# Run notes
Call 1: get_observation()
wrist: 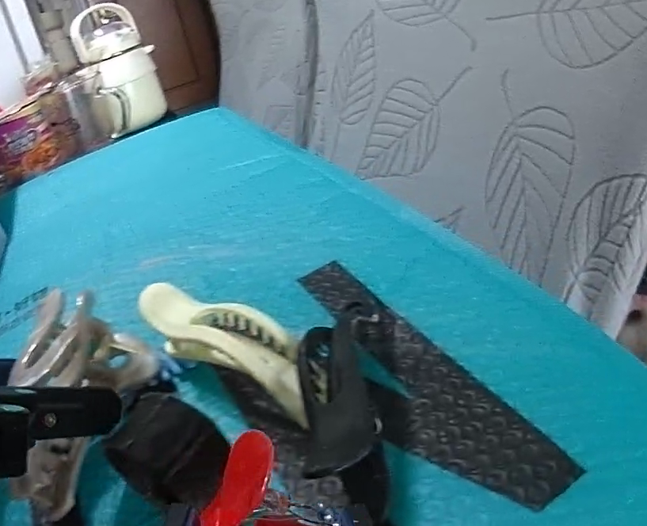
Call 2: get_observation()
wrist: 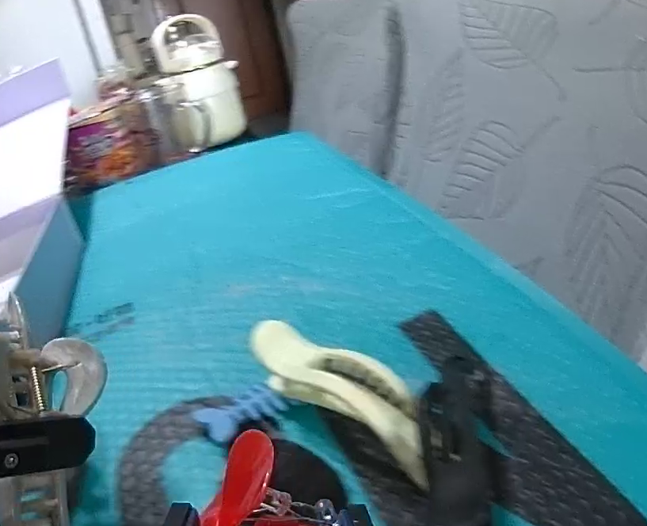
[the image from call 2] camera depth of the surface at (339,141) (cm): 84.6
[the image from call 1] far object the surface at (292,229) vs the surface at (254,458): surface at (292,229)
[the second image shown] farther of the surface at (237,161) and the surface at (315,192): surface at (237,161)
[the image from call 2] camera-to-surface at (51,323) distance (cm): 29.9
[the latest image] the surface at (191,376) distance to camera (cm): 24.7
